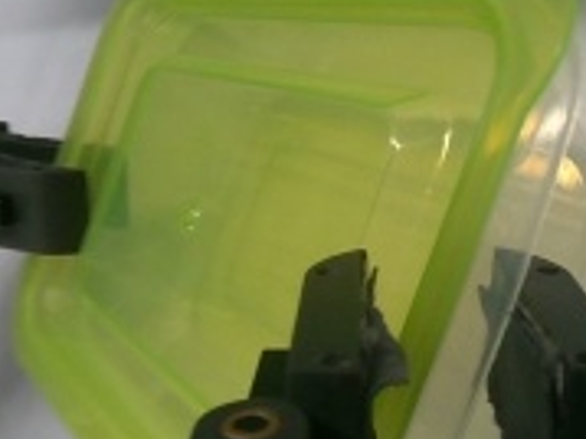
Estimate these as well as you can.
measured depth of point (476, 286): 8.7 cm.
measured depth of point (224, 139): 19.2 cm.
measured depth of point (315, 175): 17.0 cm.
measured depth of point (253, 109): 18.5 cm.
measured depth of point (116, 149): 20.9 cm.
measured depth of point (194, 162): 19.8 cm.
